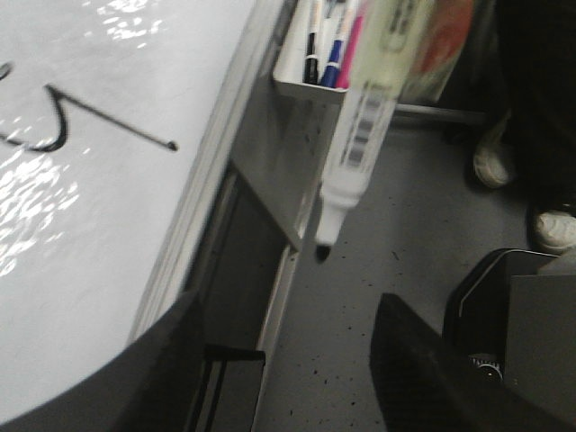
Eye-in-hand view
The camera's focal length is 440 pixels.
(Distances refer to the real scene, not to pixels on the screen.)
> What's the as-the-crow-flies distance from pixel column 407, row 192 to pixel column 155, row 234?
93.8 centimetres
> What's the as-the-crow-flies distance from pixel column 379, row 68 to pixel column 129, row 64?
17.9 centimetres
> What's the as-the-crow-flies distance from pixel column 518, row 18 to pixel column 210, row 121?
73.9 centimetres
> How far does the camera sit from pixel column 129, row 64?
25.2 centimetres
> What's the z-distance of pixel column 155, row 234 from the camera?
25.3 centimetres
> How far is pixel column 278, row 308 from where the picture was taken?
63.7 centimetres
